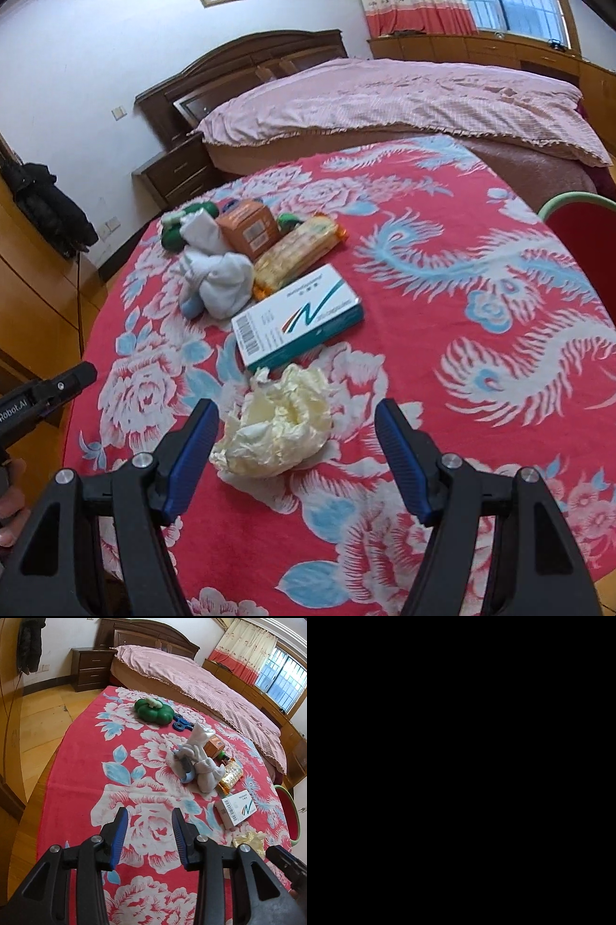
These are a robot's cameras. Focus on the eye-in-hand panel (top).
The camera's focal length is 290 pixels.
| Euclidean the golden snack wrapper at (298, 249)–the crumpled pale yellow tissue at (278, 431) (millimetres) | 157 |
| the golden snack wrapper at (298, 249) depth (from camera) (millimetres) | 246 |
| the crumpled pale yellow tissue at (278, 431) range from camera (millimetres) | 136 |
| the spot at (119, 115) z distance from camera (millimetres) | 1304 |
